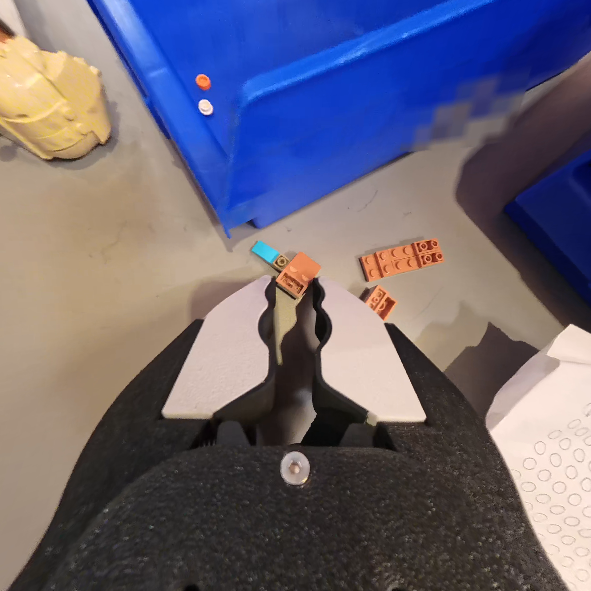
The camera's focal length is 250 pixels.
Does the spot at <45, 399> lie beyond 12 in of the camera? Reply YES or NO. NO
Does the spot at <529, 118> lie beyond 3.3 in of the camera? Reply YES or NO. YES
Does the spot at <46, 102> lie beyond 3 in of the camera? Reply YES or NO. YES
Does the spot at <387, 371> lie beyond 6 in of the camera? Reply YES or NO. NO
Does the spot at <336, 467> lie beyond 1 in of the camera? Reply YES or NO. YES
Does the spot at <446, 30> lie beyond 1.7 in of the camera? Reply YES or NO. YES
